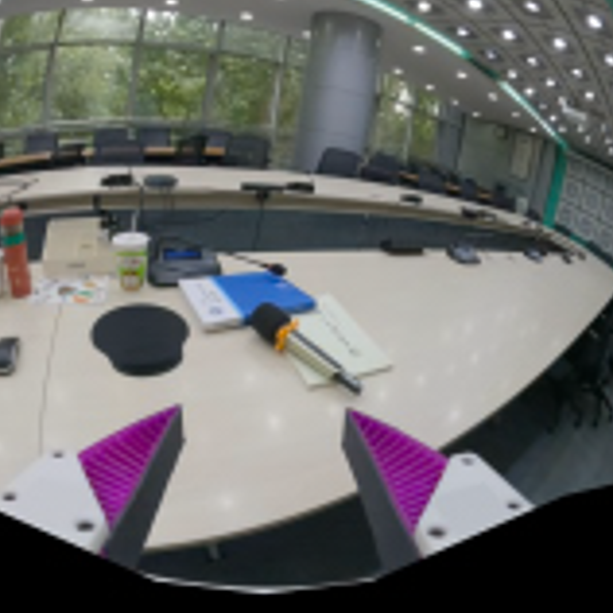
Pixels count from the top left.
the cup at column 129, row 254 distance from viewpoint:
28 inches.
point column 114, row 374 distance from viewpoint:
21 inches.
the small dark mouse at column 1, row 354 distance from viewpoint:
17 inches.
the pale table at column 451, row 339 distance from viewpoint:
35 inches.
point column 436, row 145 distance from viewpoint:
306 inches.
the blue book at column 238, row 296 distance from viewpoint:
32 inches.
